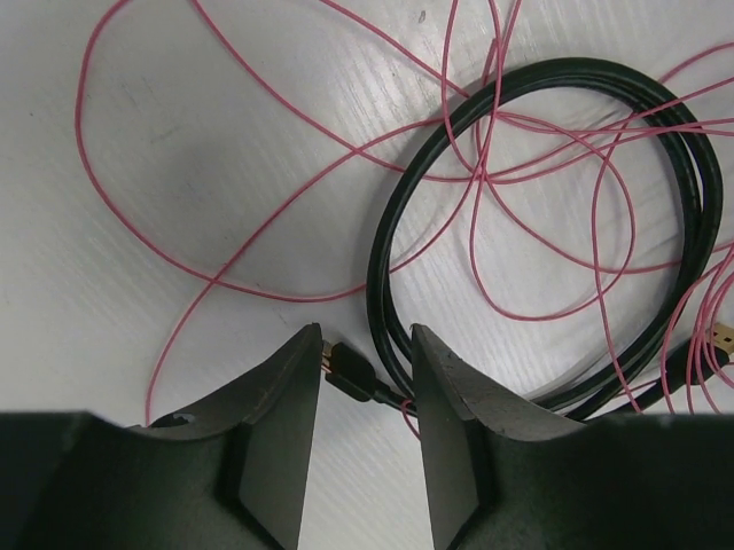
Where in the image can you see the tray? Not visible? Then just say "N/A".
N/A

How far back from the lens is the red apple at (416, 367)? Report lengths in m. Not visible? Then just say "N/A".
N/A

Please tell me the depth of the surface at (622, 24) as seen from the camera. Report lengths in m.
0.142

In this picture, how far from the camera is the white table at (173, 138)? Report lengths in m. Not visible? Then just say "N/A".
0.133

